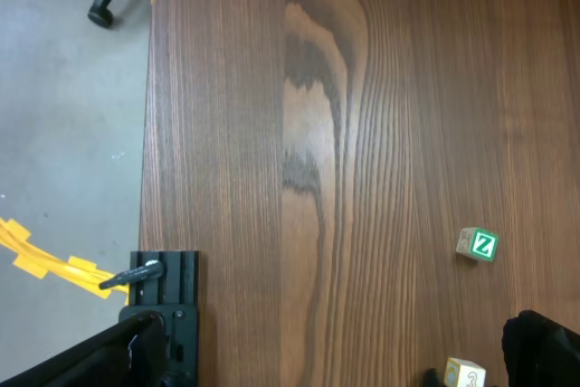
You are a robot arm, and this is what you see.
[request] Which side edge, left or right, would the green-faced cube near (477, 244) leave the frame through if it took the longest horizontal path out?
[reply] left
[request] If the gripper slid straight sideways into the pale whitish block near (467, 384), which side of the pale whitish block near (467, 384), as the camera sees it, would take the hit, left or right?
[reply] left
